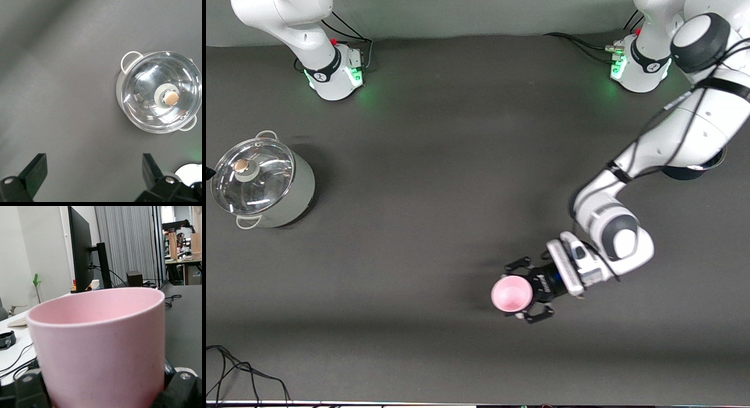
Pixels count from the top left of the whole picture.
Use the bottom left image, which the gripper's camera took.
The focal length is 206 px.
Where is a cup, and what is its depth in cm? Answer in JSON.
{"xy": [99, 348], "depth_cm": 7.9}
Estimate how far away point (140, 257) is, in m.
2.570
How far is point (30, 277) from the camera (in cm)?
256.5
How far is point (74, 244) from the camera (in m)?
0.746
